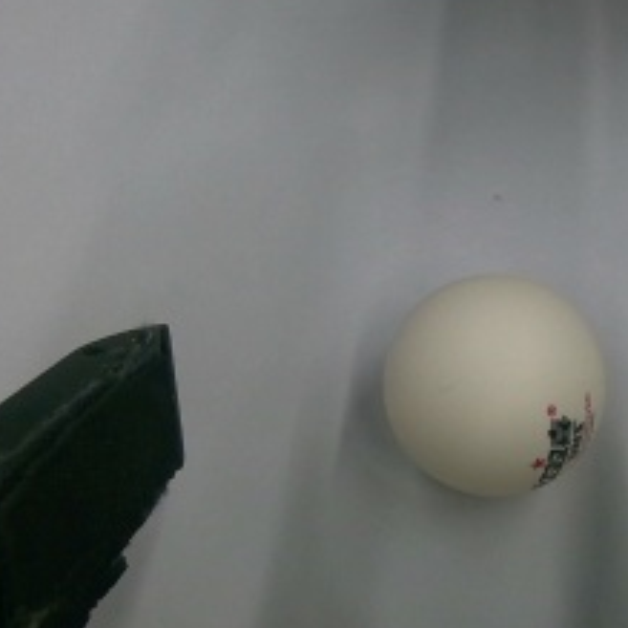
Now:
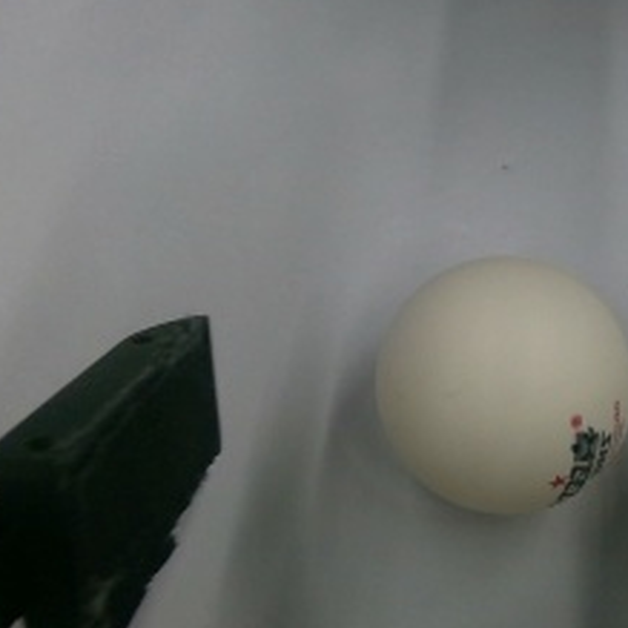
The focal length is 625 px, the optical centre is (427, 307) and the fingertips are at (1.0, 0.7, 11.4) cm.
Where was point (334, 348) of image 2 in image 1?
[345, 354]
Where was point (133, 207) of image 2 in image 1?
[160, 233]
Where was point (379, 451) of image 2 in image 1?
[387, 444]
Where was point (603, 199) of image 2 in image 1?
[585, 224]
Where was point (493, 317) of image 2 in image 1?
[480, 324]
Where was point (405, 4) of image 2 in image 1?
[404, 51]
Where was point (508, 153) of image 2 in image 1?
[499, 185]
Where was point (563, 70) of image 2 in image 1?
[548, 111]
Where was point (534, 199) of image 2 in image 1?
[523, 225]
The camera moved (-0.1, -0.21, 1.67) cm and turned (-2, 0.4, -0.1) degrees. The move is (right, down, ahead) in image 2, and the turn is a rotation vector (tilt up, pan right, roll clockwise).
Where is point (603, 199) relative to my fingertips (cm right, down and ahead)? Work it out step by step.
In image 1: (585, 224)
Lens distortion: small
Corrected for the turn = (585, 224) rotated by (2, -0.4, 0.1) degrees = (581, 202)
Parallax in x = 581 − 603 = -22 px
Pixels from centre = 581 − 427 = 154 px
Depth = (focal length × move right − pixels from centre × move ahead) / parallax = (625 × (-0.1) − 154 × 1.67) / (-22) = (-62.5 − 257.18) / (-22) = -319.68 / (-22) = 14.5 cm
Right of the camera = (x − centre x) × depth / focal length = (603 − 427) × 14.5 / 625 = 4.1 cm
Down from the camera = (y − centre y) × depth / focal length = (199 − 307) × 14.5 / 625 = -2.5 cm
Offset = (right, down, depth) − fingertips = (4.1, -2.5, 14.5) − (1.0, 0.7, 11.4) = (3.1, -3.2, 3.1) cm
If I closed now, would that point be between the fingertips? no
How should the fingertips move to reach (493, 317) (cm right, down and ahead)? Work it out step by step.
In image 1: (480, 324)
Lens distortion: small
Corrected for the turn = (480, 324) rotated by (2, -0.4, 0.1) degrees = (476, 302)
Parallax in x = 476 − 493 = -17 px
Pixels from centre = 476 − 427 = 49 px
Depth = (focal length × move right − pixels from centre × move ahead) / parallax = (625 × (-0.1) − 49 × 1.67) / (-17) = (-62.5 − 81.83) / (-17) = -144.33 / (-17) = 8.5 cm
Right of the camera = (x − centre x) × depth / focal length = (493 − 427) × 8.5 / 625 = 0.9 cm
Down from the camera = (y − centre y) × depth / focal length = (317 − 307) × 8.5 / 625 = 0.1 cm
Offset = (right, down, depth) − fingertips = (0.9, 0.1, 8.5) − (1.0, 0.7, 11.4) = (-0.1, -0.6, -2.9) cm
If I closed now, would that point be between the fingertips? maybe
